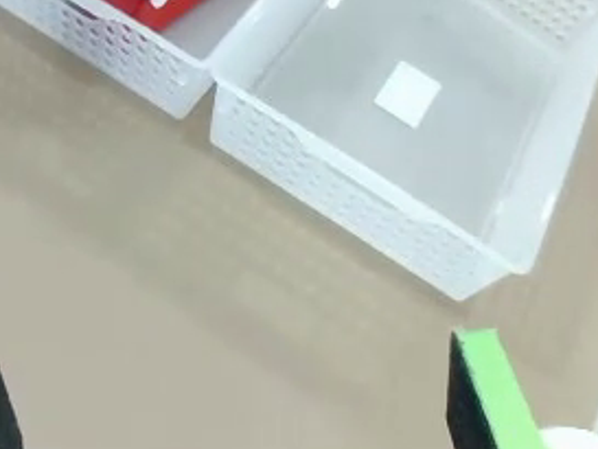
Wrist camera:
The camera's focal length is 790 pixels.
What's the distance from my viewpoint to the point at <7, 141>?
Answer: about 18.3 in
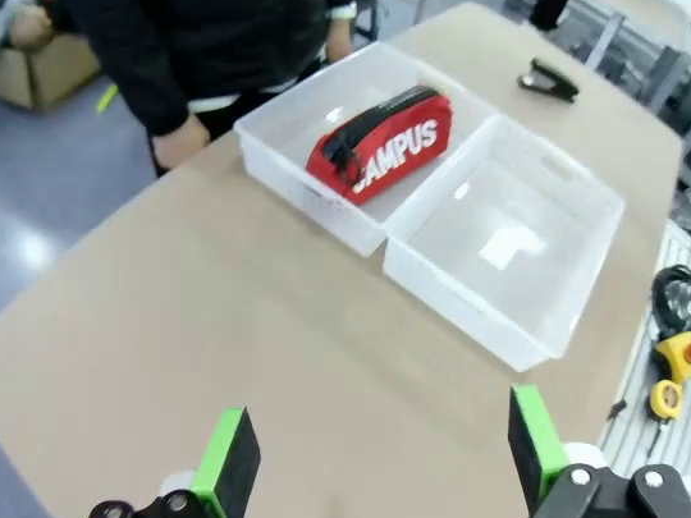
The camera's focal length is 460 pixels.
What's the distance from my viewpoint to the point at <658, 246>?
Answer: about 24.7 in
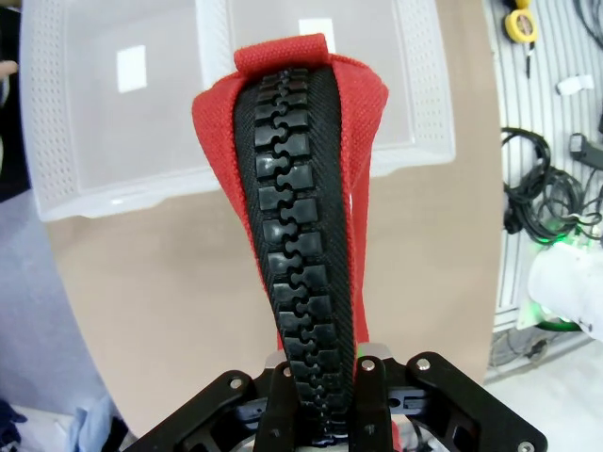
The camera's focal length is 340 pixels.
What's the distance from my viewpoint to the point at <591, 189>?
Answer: about 20.8 in
